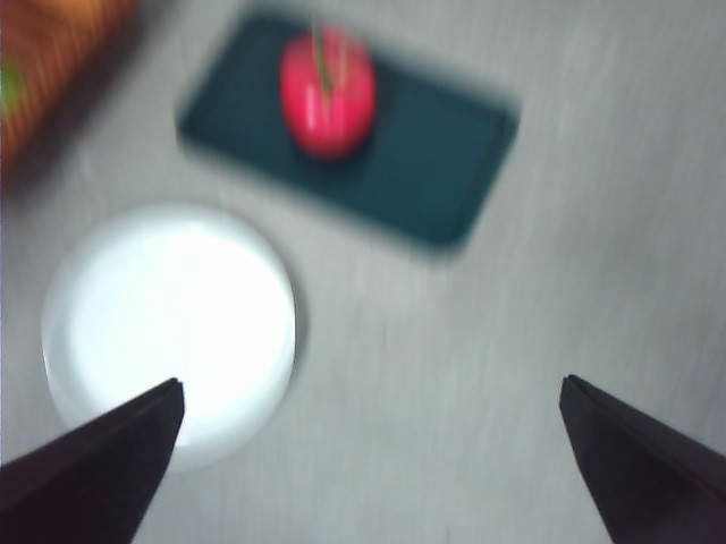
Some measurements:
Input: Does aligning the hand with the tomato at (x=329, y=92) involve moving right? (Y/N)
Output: N.
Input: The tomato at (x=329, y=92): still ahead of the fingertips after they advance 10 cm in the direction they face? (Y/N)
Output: Y.
